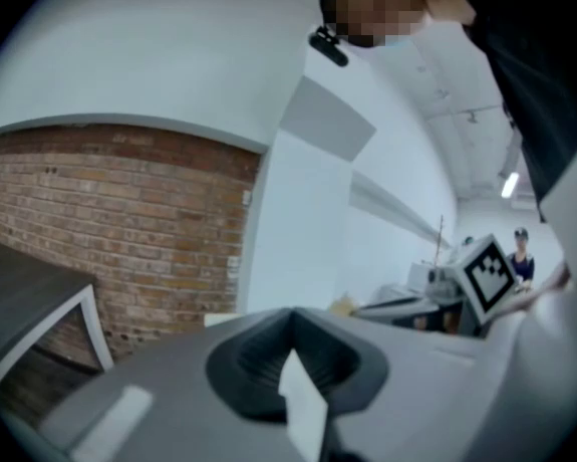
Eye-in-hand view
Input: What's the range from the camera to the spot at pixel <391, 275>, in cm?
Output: 129.4 cm
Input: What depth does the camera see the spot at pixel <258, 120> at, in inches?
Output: 20.4 in
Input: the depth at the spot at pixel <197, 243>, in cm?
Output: 58.2 cm
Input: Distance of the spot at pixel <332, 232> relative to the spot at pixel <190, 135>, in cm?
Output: 75.9 cm
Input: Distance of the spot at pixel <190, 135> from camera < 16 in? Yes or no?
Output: no
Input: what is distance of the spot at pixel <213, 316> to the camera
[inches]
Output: 16.9 in
